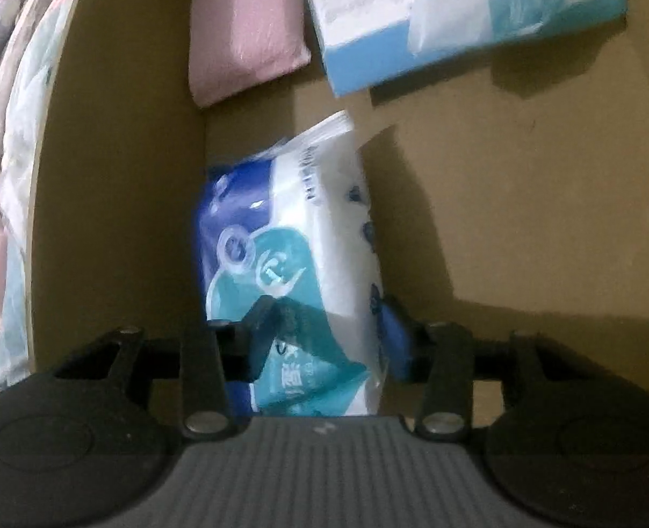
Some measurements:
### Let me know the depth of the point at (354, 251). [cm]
around 12.5 centimetres

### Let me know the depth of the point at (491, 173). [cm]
around 14.1 centimetres

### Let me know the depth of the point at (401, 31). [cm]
around 14.1 centimetres

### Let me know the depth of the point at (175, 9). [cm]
around 20.3 centimetres

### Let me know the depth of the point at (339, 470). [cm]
around 5.2 centimetres

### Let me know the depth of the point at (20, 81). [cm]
around 20.8 centimetres

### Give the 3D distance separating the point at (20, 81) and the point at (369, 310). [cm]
around 29.0 centimetres

